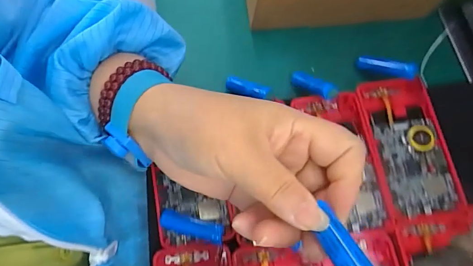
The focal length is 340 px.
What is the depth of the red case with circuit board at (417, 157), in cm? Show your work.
Edges: (384, 81), (432, 214)
Actual span ≈ 12.5 cm
Apparent span = sqrt((432 - 384)^2 + (214 - 81)^2) = 141 px
Depth = focal length * actual span / apparent span = 340 * 12.5 / 141 = 30.1 cm
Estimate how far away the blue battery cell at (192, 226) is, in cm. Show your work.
Edges: (160, 217), (224, 236)
Actual span ≈ 5.4 cm
Apparent span = sqrt((224 - 160)^2 + (236 - 217)^2) = 67 px
Depth = focal length * actual span / apparent span = 340 * 5.4 / 67 = 27.4 cm
